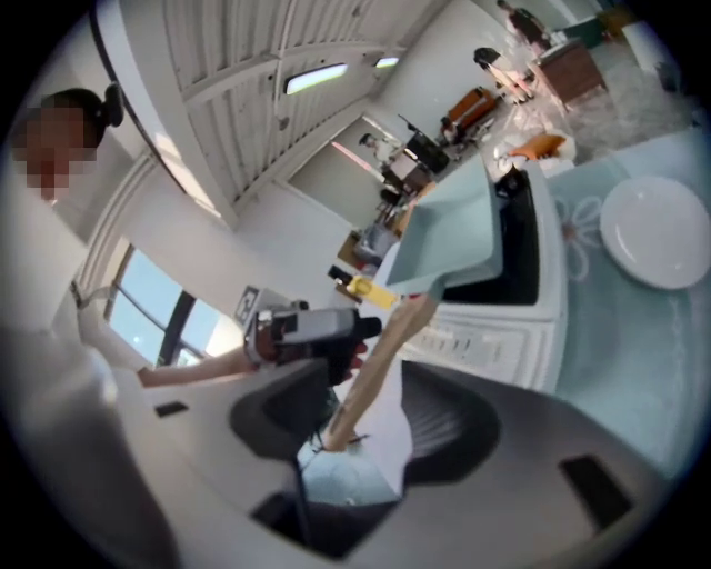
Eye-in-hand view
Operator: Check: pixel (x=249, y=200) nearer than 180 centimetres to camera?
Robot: no
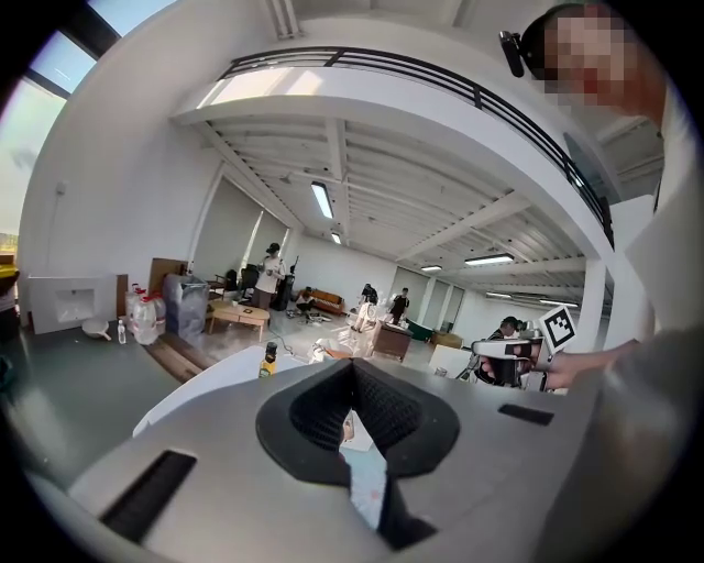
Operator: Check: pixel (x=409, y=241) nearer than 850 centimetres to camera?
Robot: yes
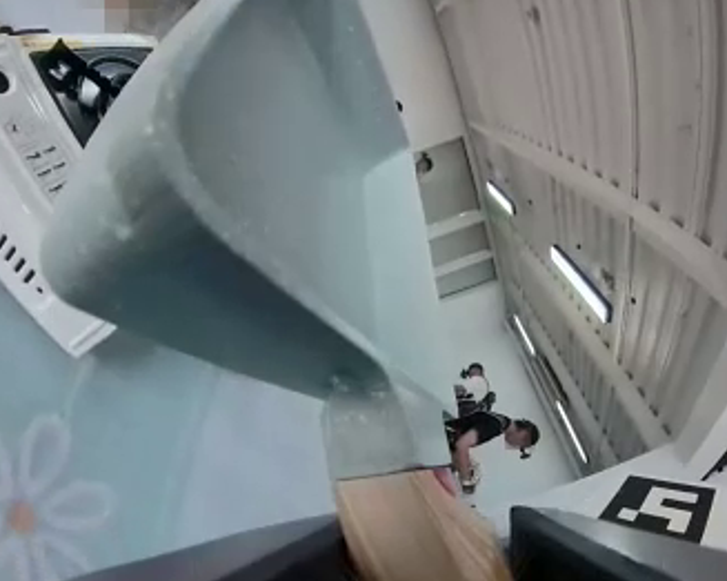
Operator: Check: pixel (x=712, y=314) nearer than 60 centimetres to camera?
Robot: no
